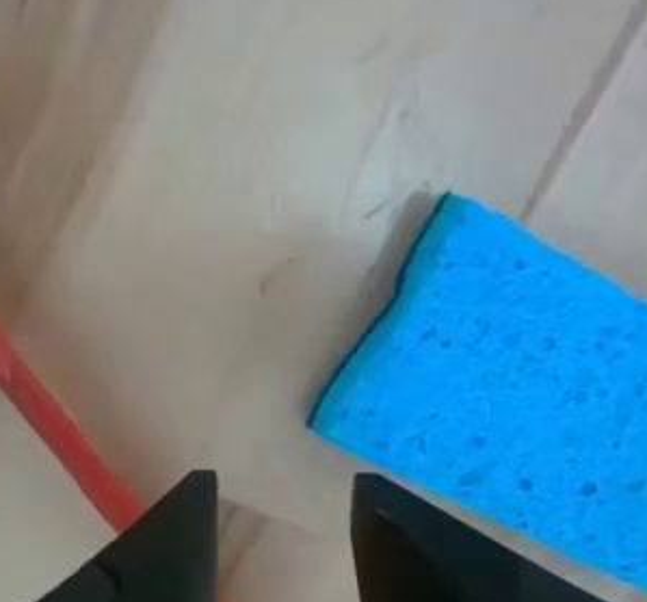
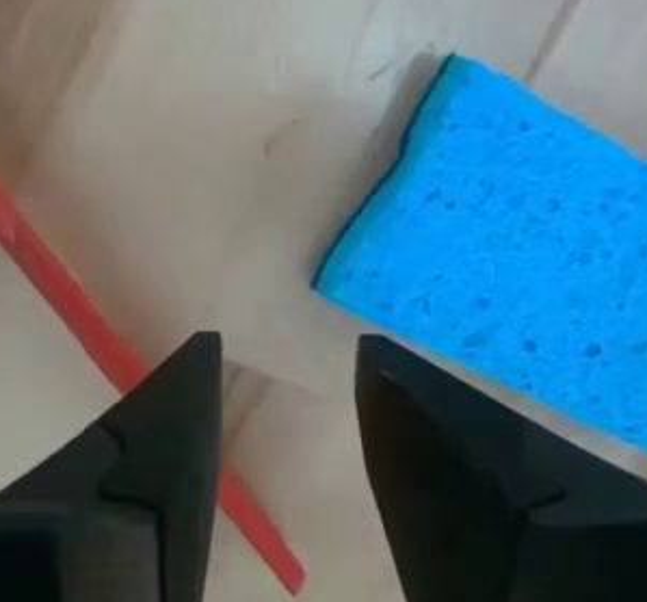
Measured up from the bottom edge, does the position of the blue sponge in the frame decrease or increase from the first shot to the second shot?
Increase.

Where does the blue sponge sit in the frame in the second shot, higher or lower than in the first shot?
Higher.

